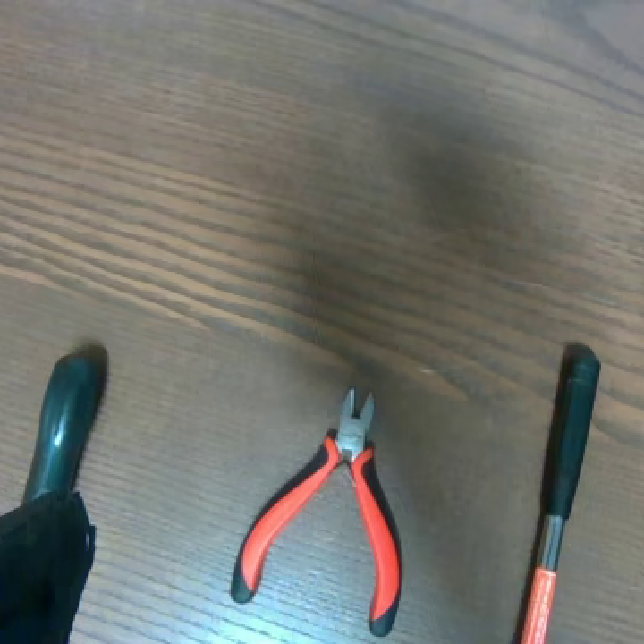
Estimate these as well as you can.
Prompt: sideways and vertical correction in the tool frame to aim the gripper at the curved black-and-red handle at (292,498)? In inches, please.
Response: The sideways and vertical offset from the gripper's axis to the curved black-and-red handle at (292,498) is 1.5 inches left and 4.7 inches down.

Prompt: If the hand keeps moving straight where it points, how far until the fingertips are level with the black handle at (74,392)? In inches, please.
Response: The black handle at (74,392) is 6.1 inches ahead.

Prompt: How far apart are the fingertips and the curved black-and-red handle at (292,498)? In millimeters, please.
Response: Around 183 millimeters to the curved black-and-red handle at (292,498).

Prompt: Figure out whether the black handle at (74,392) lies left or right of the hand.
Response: From what I can see, left.

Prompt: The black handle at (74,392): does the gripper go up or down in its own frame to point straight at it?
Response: To aim directly at the black handle at (74,392), the end effector must shift, in its own frame, down.

